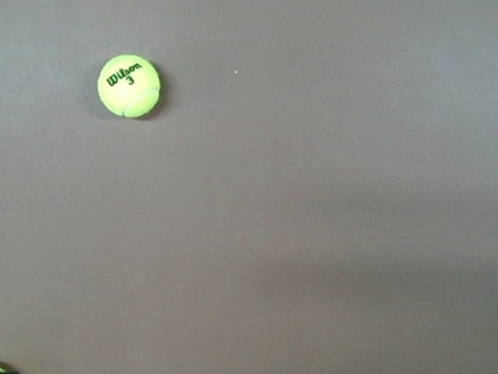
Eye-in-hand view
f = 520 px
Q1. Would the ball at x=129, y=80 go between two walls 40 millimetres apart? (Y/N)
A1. N

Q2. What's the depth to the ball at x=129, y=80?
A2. From the lens, the ball at x=129, y=80 is about 550 millimetres away.

